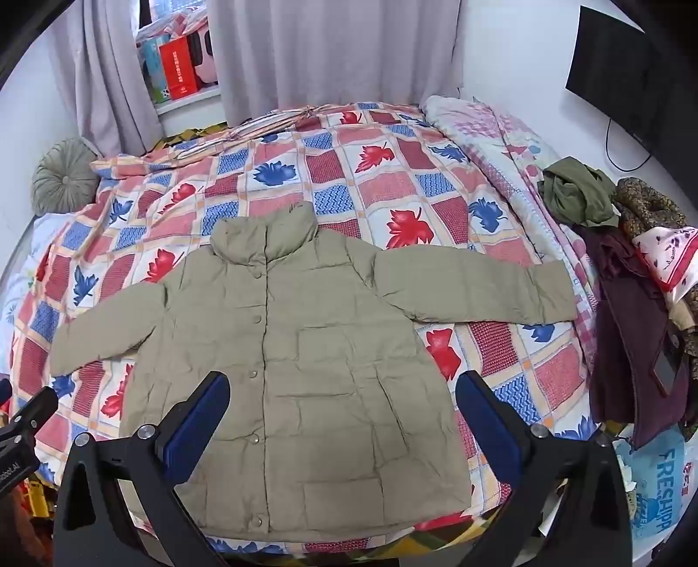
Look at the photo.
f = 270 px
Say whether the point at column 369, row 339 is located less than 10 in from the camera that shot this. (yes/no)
no
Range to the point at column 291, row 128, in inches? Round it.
32 in
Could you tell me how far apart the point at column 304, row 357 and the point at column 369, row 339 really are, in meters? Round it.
0.11 m
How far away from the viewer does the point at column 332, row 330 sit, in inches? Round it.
17 in
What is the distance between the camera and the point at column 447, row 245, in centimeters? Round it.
54 cm
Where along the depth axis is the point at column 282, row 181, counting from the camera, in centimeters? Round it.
68 cm
